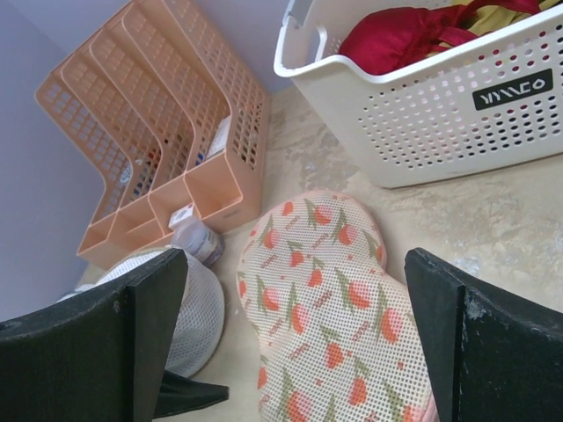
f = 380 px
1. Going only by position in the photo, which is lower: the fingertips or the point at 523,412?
The point at 523,412.
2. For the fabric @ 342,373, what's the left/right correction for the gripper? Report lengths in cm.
Right: 3.9 centimetres.
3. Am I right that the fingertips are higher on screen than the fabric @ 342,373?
Yes.
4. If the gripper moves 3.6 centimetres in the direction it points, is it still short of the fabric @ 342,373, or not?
No.
